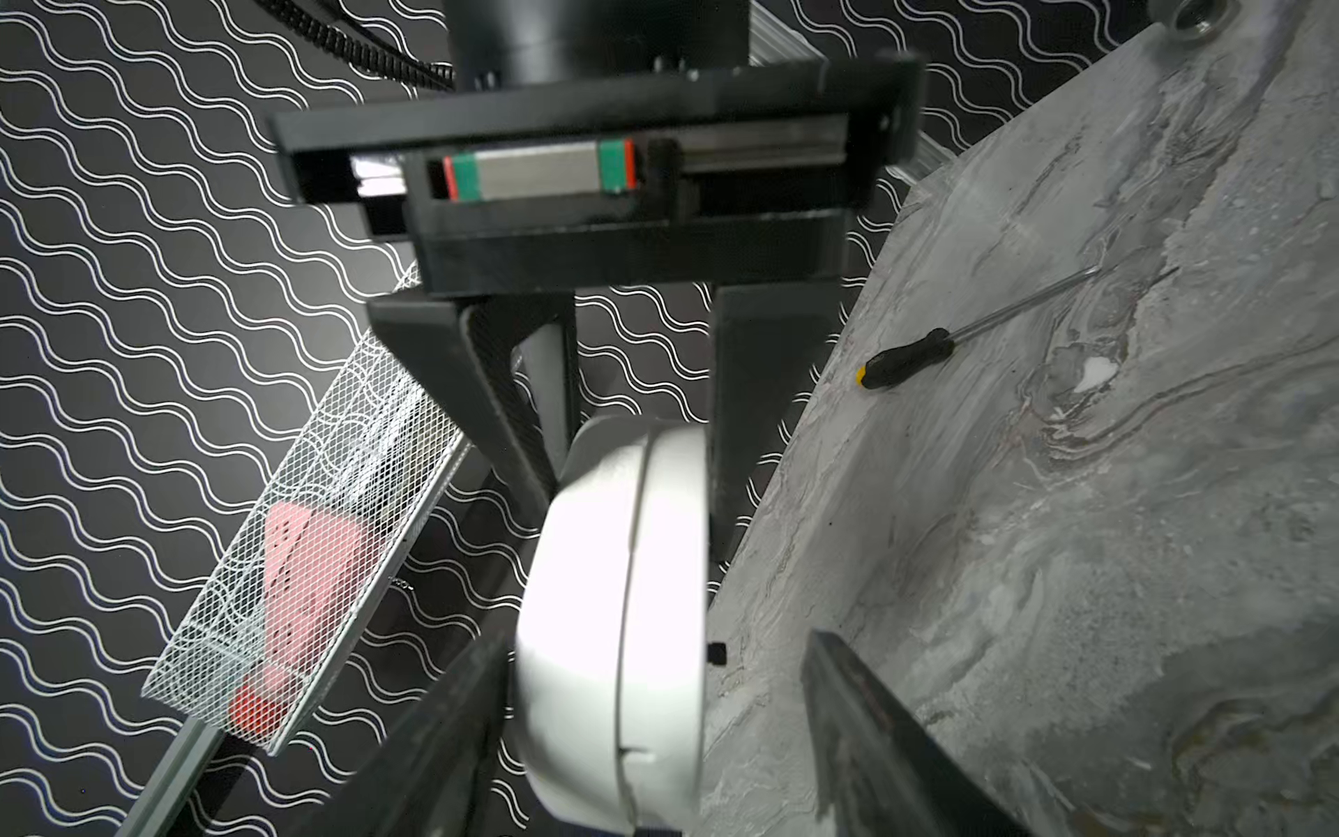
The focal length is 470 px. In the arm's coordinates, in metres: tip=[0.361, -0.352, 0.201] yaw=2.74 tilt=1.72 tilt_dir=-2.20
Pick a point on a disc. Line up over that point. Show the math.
Disc: pixel (617, 614)
Spot straight below the gripper: (659, 661)
Error right in the picture ≈ 0.004 m
Error up in the picture ≈ -0.002 m
Picture right, in the arm's axes = (cos(yaw), sin(yaw)) = (cos(2.74), sin(2.74)) = (-0.920, 0.391)
Picture up, in the arm's axes = (-sin(yaw), cos(yaw)) = (-0.391, -0.920)
Move = error right × picture right + error up × picture up = 0.004 × (-0.920, 0.391) + (-0.002) × (-0.391, -0.920) = (-0.003, 0.003) m
New position = tip + move = (0.361, -0.352) + (-0.003, 0.003) = (0.358, -0.349) m
Length of the move = √((-0.003)² + 0.003²) = 0.004 m
Lined up to begin with (within 0.02 m)? 0.004 < 0.02, so yes
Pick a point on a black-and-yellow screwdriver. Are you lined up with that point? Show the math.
Black-and-yellow screwdriver: pixel (906, 355)
Spot straight below the gripper: (659, 661)
Error right in the picture ≈ 0.133 m
Error up in the picture ≈ 0.304 m
Picture right, in the arm's axes = (cos(yaw), sin(yaw)) = (cos(2.74), sin(2.74)) = (-0.920, 0.391)
Picture up, in the arm's axes = (-sin(yaw), cos(yaw)) = (-0.391, -0.920)
Move = error right × picture right + error up × picture up = 0.133 × (-0.920, 0.391) + 0.304 × (-0.391, -0.920) = (-0.241, -0.228) m
New position = tip + move = (0.361, -0.352) + (-0.241, -0.228) = (0.120, -0.580) m
Length of the move = √((-0.241)² + (-0.228)²) = 0.332 m
Lined up (within 0.02 m)? 0.332 ≥ 0.02, so no
